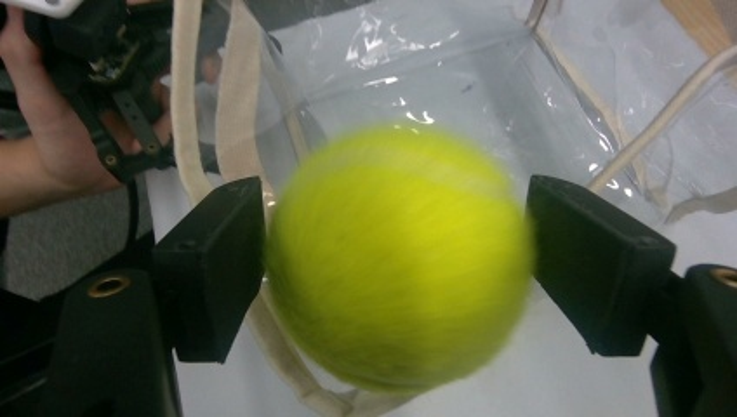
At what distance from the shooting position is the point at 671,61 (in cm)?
33.0

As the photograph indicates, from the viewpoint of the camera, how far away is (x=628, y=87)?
1.045ft

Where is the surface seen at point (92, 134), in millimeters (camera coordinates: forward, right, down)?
(218, -160, -43)

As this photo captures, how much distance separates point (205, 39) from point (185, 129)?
13.4 cm

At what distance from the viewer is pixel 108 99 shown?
0.23 metres

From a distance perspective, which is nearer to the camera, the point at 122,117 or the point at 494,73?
the point at 122,117

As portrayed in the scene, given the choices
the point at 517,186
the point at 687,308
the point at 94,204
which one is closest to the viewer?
the point at 687,308

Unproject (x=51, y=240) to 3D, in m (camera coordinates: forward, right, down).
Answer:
(1.093, -0.923, 0.095)

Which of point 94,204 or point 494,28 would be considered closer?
point 494,28

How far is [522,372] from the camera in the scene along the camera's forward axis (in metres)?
0.25

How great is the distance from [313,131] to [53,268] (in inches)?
44.72

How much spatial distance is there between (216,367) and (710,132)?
0.43 m

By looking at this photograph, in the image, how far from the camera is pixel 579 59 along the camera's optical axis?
32.9 centimetres

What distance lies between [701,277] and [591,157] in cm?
27.2

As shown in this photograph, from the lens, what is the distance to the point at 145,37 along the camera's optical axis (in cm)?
24.4

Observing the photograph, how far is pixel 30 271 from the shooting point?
41.66 inches

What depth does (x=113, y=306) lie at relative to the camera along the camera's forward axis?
0.06 metres
